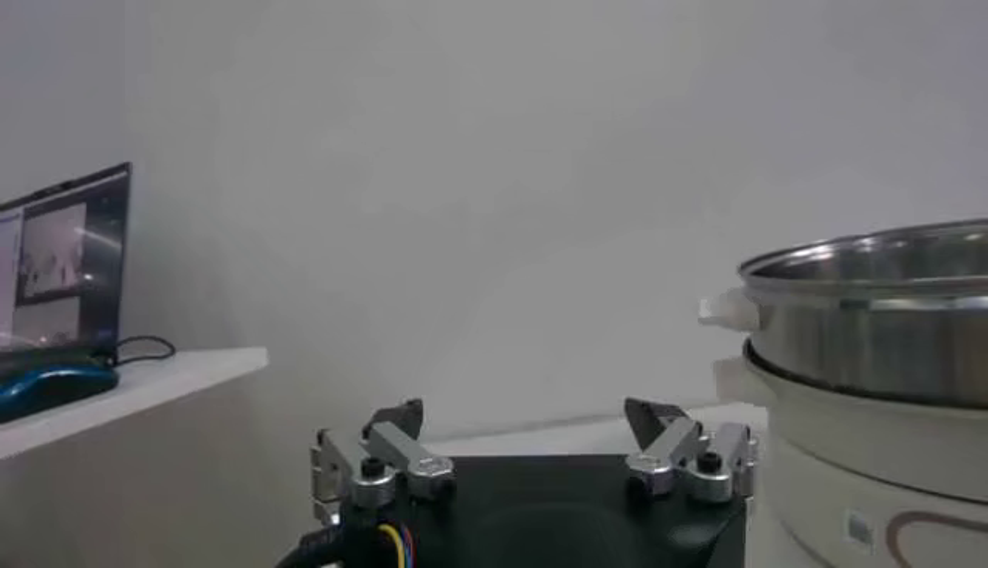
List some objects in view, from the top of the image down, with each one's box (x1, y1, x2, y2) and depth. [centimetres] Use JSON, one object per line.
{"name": "laptop", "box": [0, 164, 131, 421], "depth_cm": 66.7}
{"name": "white electric steamer pot", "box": [701, 221, 988, 568], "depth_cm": 30.3}
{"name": "blue computer mouse", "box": [0, 363, 119, 423], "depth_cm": 37.1}

